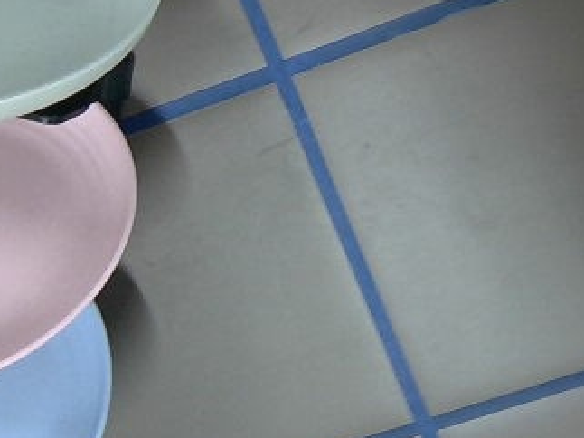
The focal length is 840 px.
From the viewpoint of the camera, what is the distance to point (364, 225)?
19.68 inches

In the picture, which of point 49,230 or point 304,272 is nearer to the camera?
point 49,230

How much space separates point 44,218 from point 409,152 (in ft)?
0.670

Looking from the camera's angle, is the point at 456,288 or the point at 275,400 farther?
the point at 275,400

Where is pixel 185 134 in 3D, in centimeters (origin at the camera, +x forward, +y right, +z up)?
(50.4, -6.2, 5.0)

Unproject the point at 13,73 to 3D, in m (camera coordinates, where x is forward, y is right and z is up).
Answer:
(0.380, -0.120, 0.064)

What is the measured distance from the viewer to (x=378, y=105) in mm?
478

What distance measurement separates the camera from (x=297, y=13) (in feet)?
1.548

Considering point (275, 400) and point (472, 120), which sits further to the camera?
point (275, 400)

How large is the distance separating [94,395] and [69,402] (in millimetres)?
22

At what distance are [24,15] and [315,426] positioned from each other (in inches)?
11.71

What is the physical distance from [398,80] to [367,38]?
0.029 m

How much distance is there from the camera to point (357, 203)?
1.631 feet

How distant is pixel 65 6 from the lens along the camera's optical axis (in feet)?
1.412

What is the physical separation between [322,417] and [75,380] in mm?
151

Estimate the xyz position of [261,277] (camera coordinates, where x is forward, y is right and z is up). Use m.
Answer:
(0.521, -0.018, -0.036)

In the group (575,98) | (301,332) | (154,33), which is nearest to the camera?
(575,98)

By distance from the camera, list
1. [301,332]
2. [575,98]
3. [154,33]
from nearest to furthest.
1. [575,98]
2. [154,33]
3. [301,332]

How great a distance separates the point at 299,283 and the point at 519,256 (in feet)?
0.441

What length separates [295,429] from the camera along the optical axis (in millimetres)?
546

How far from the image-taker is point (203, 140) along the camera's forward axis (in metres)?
0.502

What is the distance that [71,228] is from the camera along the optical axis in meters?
0.469

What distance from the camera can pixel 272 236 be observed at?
512mm
